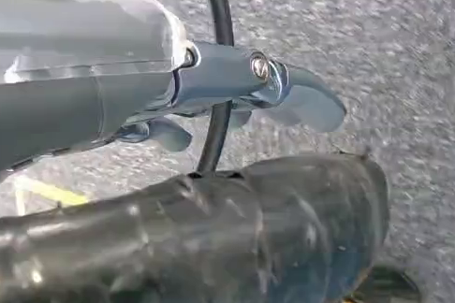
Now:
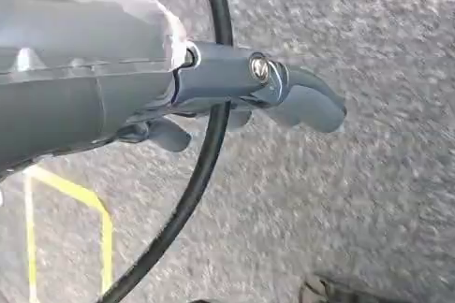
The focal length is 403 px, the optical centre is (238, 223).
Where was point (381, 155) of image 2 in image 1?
[351, 129]
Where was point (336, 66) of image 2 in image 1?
[303, 49]
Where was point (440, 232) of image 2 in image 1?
[413, 196]
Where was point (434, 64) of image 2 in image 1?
[391, 37]
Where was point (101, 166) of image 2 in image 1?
[89, 170]
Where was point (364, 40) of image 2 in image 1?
[325, 22]
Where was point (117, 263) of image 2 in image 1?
hidden
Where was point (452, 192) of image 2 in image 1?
[419, 156]
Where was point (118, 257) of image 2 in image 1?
hidden
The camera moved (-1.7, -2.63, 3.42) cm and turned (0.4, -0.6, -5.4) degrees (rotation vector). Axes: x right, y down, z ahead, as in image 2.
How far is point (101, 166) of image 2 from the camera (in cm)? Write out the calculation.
In image 1: (89, 170)
Lens distortion: small
Without the rotation = (89, 170) rotated by (-0.4, 0.6, 5.4) degrees = (99, 160)
Disparity in y = 160 - 166 = -6 px, too small to triangulate
Depth ~ 108.8 cm
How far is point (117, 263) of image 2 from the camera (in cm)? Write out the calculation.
In image 1: hidden, so can't triangulate
Depth ~ 113.8 cm
